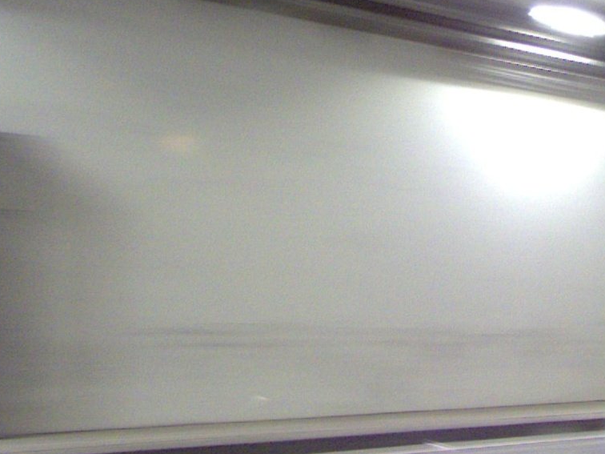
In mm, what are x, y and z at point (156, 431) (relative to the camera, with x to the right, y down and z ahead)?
(-1369, 1914, 8081)

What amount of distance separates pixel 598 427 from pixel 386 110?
4384 mm

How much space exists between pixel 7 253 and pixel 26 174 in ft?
2.55

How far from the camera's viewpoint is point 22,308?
8.33m

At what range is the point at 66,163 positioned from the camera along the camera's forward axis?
855 centimetres

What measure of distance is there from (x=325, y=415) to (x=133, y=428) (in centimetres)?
193

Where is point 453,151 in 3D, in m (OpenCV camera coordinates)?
(1.88, -0.92, 9.81)

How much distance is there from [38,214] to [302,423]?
10.5 ft

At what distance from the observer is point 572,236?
405 inches

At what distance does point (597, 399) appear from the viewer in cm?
963

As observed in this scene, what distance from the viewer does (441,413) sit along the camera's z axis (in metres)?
8.66

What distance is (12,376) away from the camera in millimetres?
8226

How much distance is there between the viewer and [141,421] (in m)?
8.44

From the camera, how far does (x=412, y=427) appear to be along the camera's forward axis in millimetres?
8003

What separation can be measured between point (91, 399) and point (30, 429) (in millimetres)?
576

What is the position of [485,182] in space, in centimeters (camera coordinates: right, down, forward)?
(232, -57, 991)

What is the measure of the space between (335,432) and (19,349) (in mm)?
3058

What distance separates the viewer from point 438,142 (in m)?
9.77
